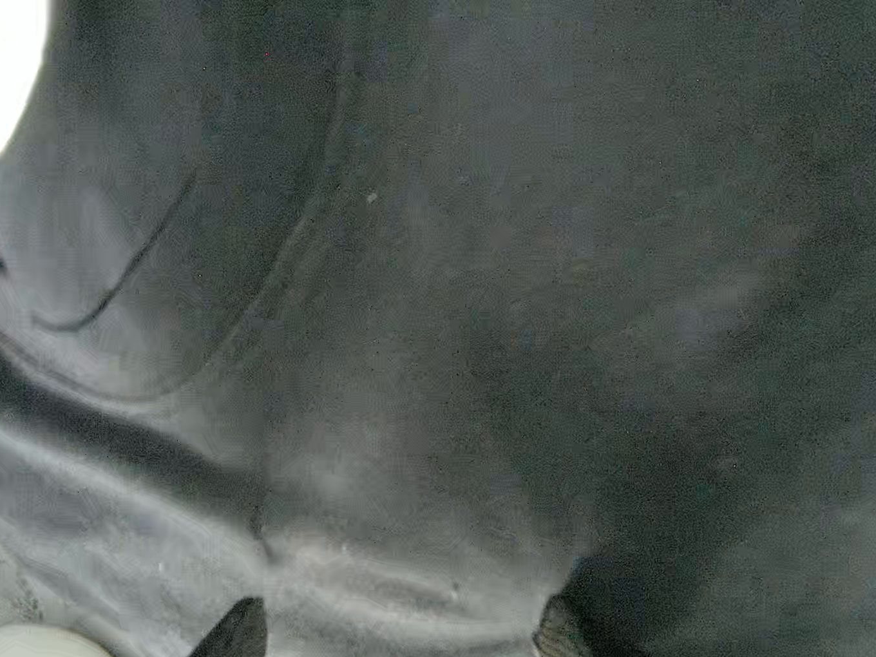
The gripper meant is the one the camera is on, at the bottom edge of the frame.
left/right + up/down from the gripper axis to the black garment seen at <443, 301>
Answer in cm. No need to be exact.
You'd move 1 cm to the right and 6 cm up.
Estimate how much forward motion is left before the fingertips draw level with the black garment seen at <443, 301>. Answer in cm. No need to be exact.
2 cm more.
